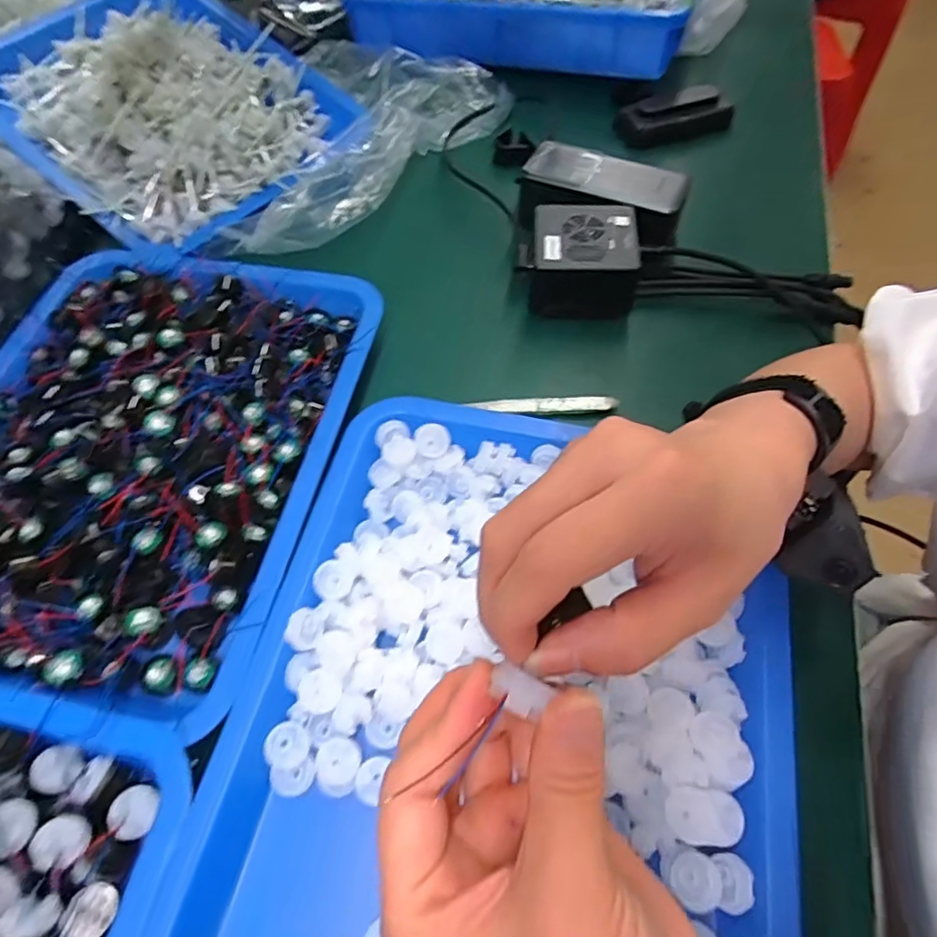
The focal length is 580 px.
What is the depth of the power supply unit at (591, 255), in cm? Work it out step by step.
Edges: (584, 205), (584, 320)
Physical size ≈ 8.8 cm
Size in pixels = 320 − 205 = 115 px
Depth = focal length × physical size / size in pixels = 580 × 8.8 / 115 = 44.4 cm
